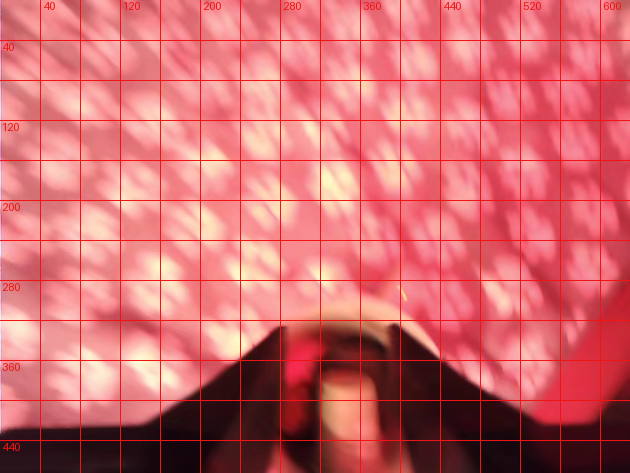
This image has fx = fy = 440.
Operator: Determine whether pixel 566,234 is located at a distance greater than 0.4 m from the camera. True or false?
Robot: false
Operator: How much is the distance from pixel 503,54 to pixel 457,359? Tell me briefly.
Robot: ~0.217 m
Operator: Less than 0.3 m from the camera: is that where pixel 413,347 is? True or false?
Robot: true
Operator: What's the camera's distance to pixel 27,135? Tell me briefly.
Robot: Pixel 27,135 sits about 0.280 m away.
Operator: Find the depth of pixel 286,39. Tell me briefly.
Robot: 0.310 m from the camera.
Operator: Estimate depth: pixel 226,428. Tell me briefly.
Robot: Somewhere near 0.077 m.
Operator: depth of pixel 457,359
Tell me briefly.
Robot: Approximately 0.257 m.
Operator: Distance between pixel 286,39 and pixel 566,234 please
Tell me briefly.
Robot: About 0.226 m apart.
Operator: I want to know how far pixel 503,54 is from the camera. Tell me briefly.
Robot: I'd say 0.319 m.
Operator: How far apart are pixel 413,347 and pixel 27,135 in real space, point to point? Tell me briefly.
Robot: Around 0.283 m, point to point.
